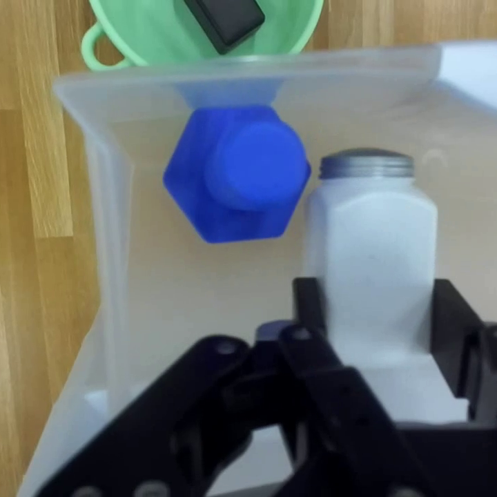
[request] Could you tell me the width of the bottle @ (371, 239)? A rough figure will do.
[reply] Roughly 41 mm.
